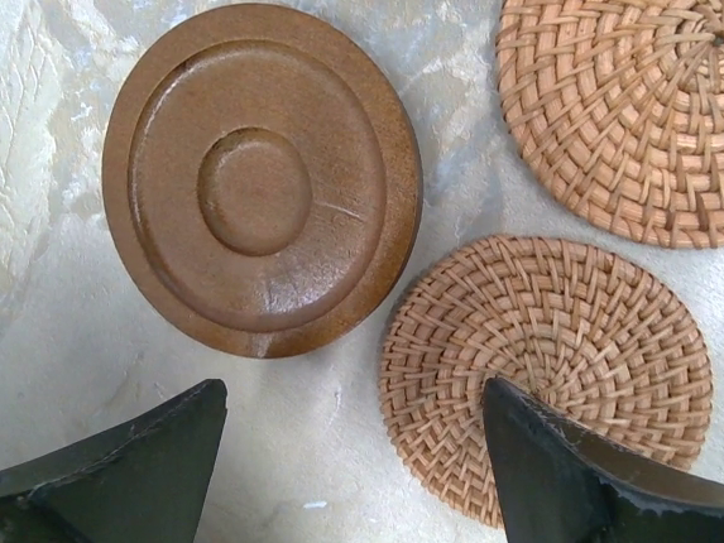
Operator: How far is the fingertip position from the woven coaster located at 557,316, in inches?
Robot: From the fingertips, the distance to the woven coaster located at 557,316 comes to 2.6 in.
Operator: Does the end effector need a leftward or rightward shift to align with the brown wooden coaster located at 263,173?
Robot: Compared with the jaws, the brown wooden coaster located at 263,173 is off to the left.
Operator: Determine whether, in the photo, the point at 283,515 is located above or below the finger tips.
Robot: The point at 283,515 appears below the finger tips in the photo.
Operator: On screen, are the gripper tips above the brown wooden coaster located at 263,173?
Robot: No.
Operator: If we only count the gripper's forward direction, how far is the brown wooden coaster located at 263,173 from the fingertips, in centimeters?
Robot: Measured along the approach axis, the fingertips are short of the brown wooden coaster located at 263,173 by 5.8 cm.
